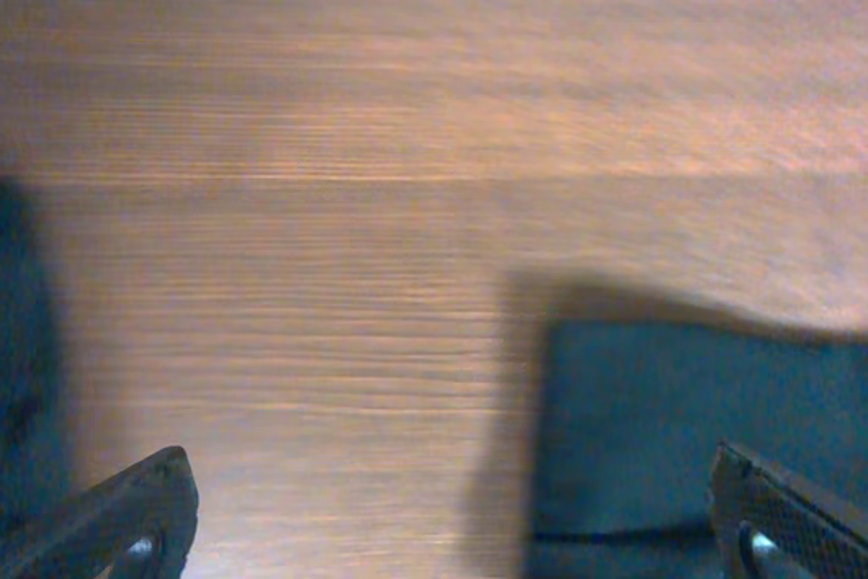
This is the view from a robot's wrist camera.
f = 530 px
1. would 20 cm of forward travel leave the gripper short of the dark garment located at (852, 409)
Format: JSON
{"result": false}
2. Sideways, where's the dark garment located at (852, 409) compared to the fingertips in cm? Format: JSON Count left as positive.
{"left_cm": -17.7}
